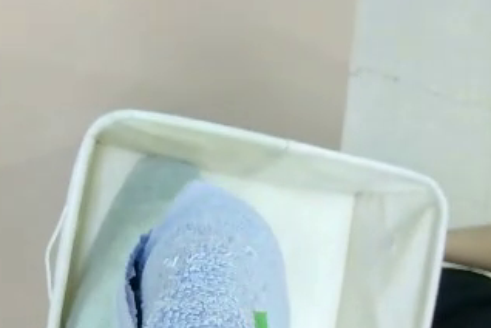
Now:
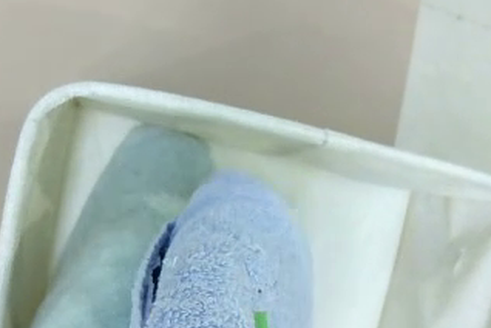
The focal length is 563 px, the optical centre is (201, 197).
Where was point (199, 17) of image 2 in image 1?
[186, 75]
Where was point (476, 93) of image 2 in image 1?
[416, 147]
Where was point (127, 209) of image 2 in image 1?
[144, 212]
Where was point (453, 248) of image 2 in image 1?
[390, 237]
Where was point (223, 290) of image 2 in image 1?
moved
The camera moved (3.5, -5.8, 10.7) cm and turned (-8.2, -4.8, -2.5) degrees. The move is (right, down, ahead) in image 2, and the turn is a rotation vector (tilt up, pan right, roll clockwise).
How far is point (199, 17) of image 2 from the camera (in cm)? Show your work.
In image 1: (186, 75)
Lens distortion: too large to triangulate
Depth by eye ≈ 37.8 cm
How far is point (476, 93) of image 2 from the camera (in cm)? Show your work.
In image 1: (416, 147)
Lens distortion: too large to triangulate
Depth by eye ≈ 133.9 cm
